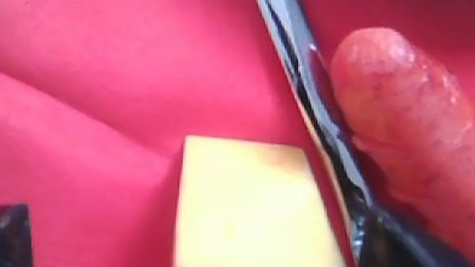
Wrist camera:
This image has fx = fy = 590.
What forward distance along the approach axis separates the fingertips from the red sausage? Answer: 2.0 cm
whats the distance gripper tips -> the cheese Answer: 1.2 cm
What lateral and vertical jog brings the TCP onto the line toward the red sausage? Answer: Right by 6.1 cm, up by 0.5 cm
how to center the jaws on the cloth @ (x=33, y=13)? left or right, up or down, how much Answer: Left by 4.4 cm, up by 3.5 cm
